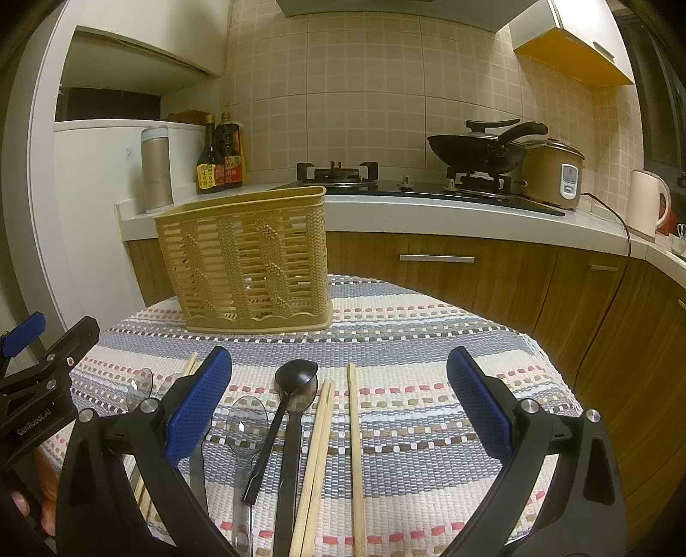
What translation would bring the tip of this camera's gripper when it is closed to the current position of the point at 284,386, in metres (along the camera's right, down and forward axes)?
(-0.049, 0.054, 0.077)

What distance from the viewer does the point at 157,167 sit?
45.4 cm

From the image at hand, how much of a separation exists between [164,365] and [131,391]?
2.05 inches

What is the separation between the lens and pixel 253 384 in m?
0.222

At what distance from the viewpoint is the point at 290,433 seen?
0.571ft

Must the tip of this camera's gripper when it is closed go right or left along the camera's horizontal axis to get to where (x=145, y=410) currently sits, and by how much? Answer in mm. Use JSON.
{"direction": "left", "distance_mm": 62}

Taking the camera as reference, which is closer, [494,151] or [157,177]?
[157,177]

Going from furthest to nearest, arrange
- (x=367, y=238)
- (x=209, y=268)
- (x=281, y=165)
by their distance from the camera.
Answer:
(x=281, y=165) > (x=367, y=238) > (x=209, y=268)

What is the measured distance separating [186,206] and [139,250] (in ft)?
1.181

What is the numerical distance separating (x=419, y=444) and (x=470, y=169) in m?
0.721

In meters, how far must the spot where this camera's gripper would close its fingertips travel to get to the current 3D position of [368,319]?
0.181

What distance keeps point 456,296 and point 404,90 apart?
0.816 m

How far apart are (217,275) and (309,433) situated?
18.1 centimetres

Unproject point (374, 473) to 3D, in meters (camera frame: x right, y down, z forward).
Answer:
(0.022, 0.131, 0.143)

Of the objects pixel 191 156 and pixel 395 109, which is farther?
pixel 395 109

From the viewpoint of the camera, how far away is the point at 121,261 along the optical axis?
47.9 cm

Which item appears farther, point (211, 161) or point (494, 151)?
point (211, 161)

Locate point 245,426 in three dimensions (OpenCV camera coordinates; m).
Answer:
(-0.077, 0.118, 0.178)

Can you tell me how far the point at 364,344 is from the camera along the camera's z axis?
26.9 cm

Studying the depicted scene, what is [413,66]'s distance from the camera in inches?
29.54

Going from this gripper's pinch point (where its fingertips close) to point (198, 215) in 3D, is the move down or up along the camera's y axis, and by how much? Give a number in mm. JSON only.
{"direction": "up", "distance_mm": 98}

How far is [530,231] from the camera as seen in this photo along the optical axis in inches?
16.15

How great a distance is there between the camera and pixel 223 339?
0.279 meters

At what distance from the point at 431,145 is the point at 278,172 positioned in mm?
588

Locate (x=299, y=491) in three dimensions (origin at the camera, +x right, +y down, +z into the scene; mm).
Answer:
(-28, 141, 131)

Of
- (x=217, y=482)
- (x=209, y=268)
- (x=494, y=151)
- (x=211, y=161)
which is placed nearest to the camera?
(x=217, y=482)

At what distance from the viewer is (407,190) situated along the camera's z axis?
20.50 inches
